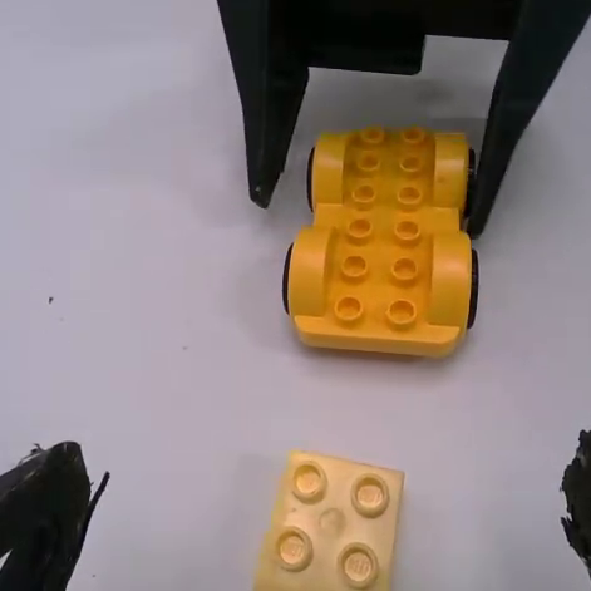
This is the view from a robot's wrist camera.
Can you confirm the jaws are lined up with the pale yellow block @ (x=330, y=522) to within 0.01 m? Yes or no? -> no
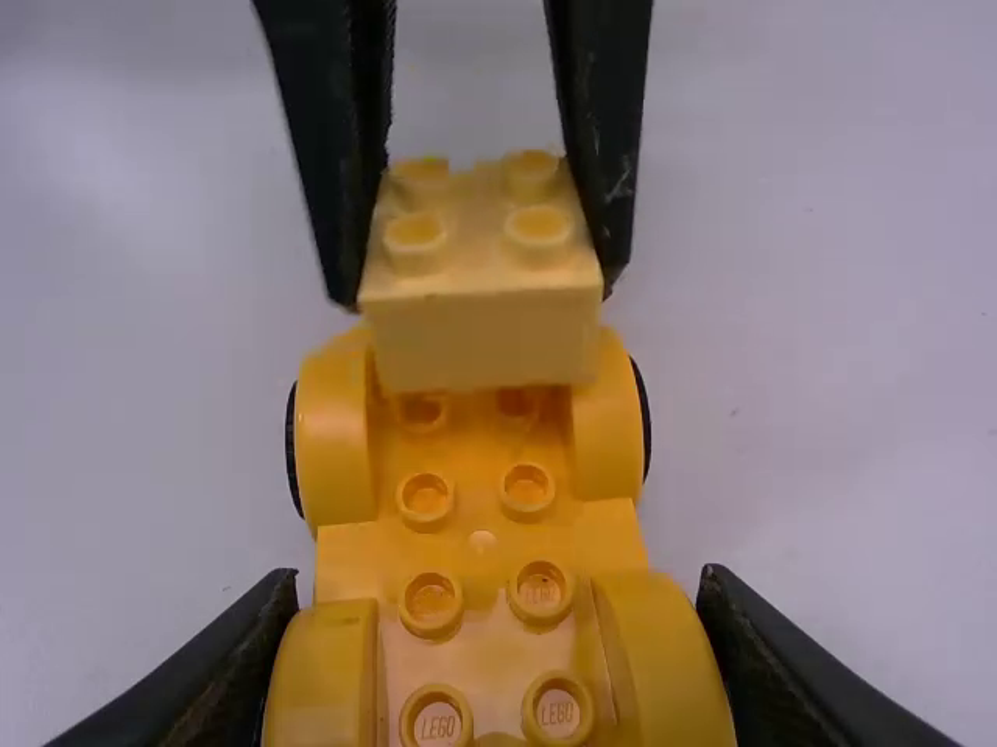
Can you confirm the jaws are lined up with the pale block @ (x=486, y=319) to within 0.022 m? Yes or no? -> no
